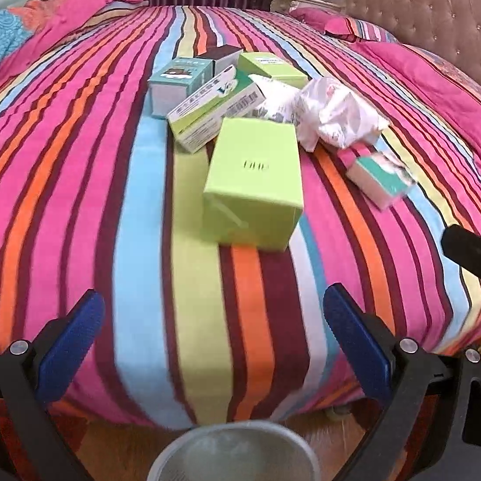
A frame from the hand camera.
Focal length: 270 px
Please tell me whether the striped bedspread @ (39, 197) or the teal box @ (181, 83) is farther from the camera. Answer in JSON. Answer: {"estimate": "teal box"}
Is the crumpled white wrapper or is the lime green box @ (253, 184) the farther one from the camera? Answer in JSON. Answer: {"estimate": "crumpled white wrapper"}
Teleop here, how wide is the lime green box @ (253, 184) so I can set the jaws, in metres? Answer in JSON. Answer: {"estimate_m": 0.054}
